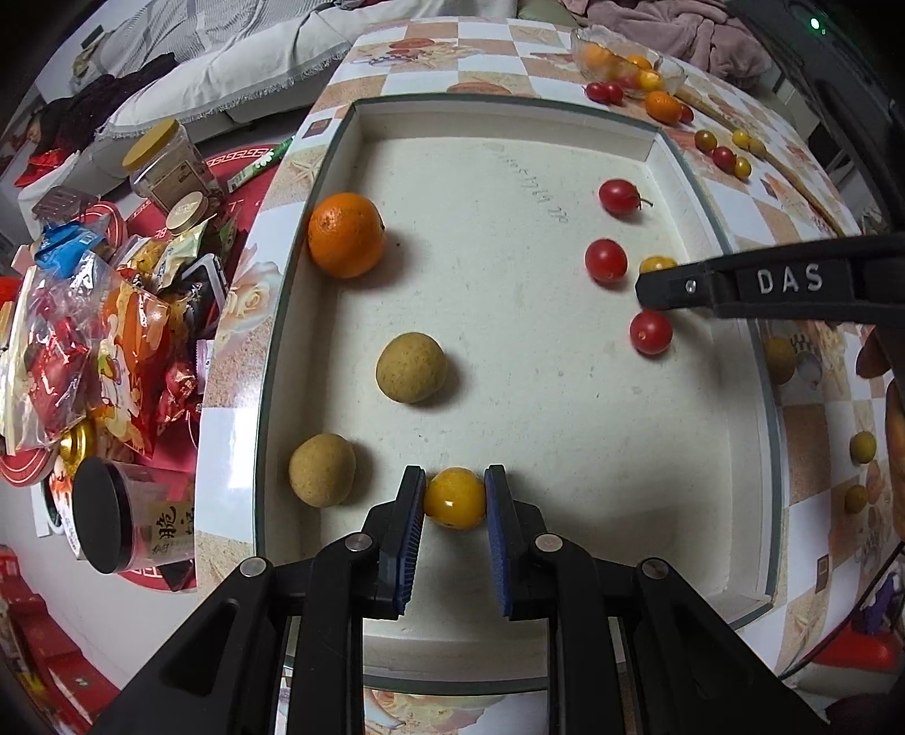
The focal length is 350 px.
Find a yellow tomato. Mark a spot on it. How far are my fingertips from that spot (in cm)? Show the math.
Where the fingertips would meet: pixel (455, 477), depth ≈ 13.1 cm
Yellow tomato: pixel (453, 498), depth ≈ 10.8 cm
Ahead = object depth − fingertip depth = 10.8 − 13.1 = -2.3 cm
Right of the fingertips ≈ 0.0 cm
Down from the fingertips ≈ 0.1 cm
Total distance = √(ahead² + right² + down²) = √((-2.3)² + 0.0² + 0.1²) = 2.3 cm
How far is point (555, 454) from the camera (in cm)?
13.4
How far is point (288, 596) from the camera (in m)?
0.061
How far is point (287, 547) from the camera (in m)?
0.115
